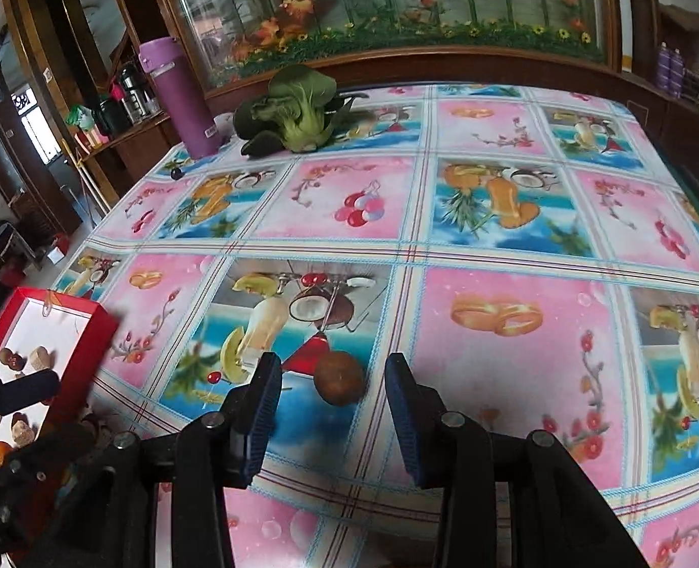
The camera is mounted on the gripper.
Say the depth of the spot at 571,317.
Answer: About 146 mm.
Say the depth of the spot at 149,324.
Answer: About 208 mm.
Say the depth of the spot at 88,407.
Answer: About 163 mm.
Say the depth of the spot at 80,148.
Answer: About 1248 mm.
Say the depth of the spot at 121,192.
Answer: About 1625 mm.
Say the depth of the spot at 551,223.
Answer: About 195 mm.
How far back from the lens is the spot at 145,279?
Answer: Around 246 mm.
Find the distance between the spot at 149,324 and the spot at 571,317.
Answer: Looks like 293 mm.
